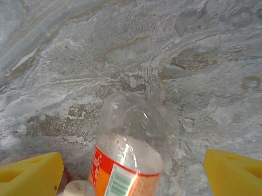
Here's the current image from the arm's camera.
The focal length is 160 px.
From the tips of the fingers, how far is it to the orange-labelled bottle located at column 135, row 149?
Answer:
1.6 centimeters
